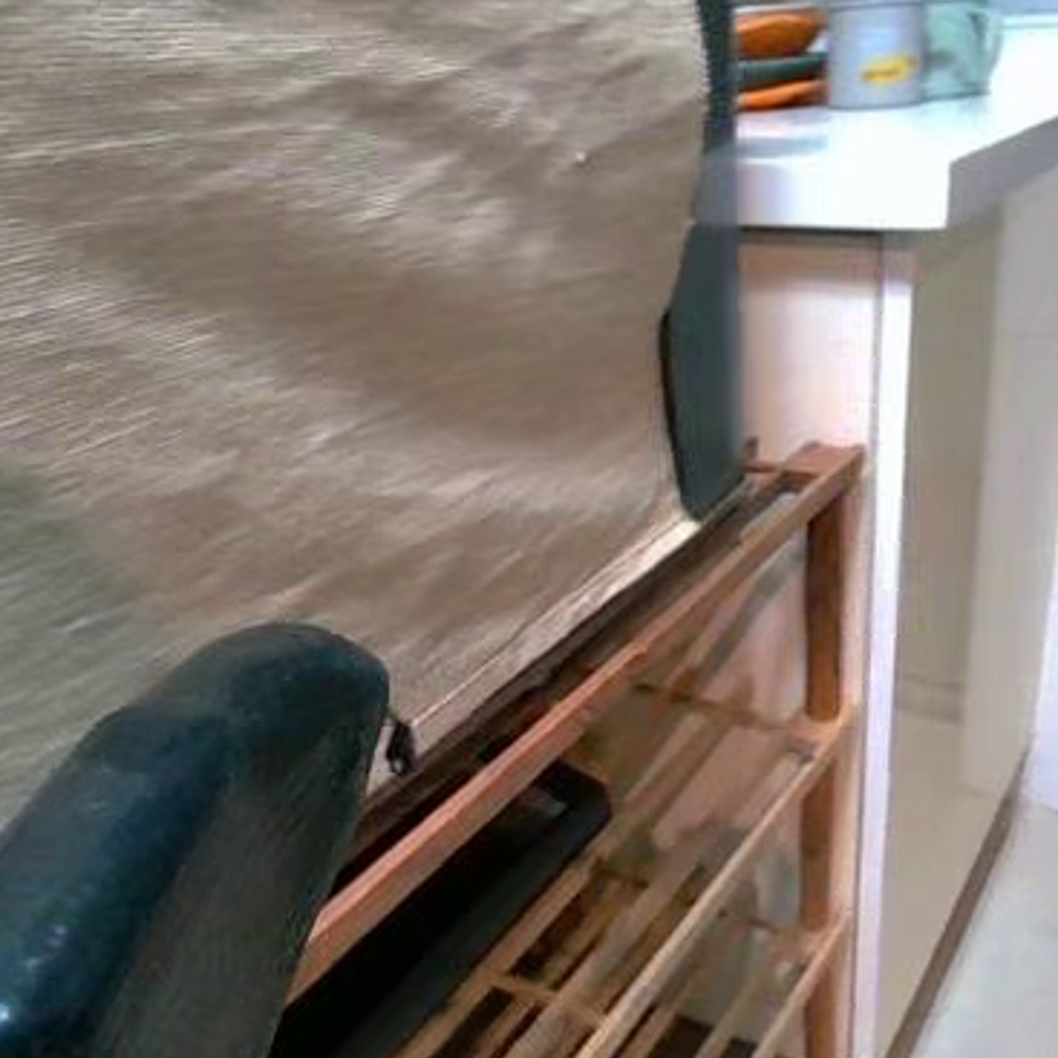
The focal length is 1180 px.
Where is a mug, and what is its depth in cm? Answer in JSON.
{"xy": [900, 47], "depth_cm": 90.4}
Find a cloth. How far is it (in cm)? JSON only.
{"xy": [197, 301], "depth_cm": 29.0}
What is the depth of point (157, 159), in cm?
27.3
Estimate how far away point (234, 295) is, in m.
0.30
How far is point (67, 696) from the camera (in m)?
0.28
